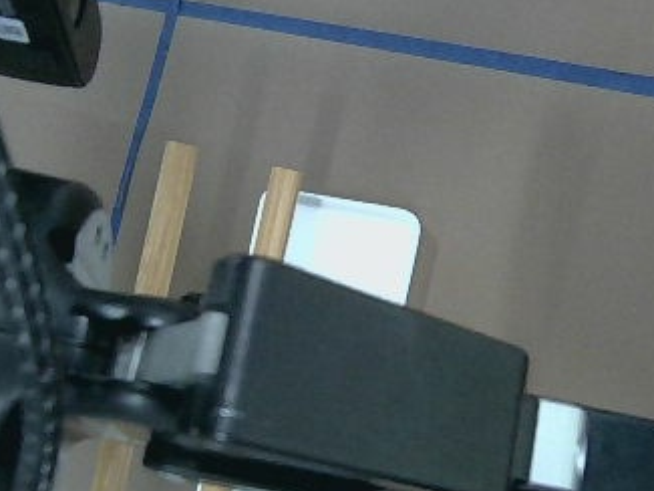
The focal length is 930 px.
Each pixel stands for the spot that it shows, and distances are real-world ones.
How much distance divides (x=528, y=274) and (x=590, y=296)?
36mm

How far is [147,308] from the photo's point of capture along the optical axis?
154mm

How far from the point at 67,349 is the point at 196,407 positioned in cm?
2.7

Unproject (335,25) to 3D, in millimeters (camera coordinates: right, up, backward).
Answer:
(5, 131, -574)

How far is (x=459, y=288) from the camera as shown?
19.95 inches

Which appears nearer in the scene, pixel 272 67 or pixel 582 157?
pixel 582 157

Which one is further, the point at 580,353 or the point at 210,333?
the point at 580,353

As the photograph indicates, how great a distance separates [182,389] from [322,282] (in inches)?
1.07

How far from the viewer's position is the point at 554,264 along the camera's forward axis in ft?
1.58

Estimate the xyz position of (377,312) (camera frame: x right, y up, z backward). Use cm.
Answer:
(0.8, -1.1, -14.8)

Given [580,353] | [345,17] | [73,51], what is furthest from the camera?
[345,17]

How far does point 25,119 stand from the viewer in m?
0.70

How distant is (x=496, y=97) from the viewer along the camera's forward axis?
51.3 centimetres

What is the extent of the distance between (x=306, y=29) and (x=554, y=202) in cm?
19.6

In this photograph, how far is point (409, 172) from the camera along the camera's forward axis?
21.00 inches

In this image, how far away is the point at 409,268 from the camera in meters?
0.52

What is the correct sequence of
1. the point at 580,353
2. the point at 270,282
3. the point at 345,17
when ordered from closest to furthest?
the point at 270,282 < the point at 580,353 < the point at 345,17

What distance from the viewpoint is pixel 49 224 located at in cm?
16.9

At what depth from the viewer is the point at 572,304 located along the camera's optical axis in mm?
473

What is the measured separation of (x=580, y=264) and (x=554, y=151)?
6.2 centimetres

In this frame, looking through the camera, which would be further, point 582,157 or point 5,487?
point 582,157

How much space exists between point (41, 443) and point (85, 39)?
101 millimetres

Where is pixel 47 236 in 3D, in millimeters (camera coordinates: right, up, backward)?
(-49, 1, -166)
